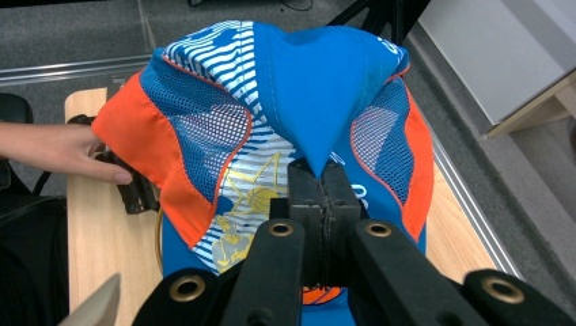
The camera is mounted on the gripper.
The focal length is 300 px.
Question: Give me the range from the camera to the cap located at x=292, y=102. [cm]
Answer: 11.2 cm.

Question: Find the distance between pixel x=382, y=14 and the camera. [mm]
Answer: 1394 mm.

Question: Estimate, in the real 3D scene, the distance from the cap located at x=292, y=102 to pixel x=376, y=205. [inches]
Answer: 2.2 in.

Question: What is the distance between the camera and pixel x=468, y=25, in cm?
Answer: 132.5 cm.

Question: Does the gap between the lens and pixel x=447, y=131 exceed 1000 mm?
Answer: Yes.

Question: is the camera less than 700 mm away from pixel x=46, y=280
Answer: Yes.

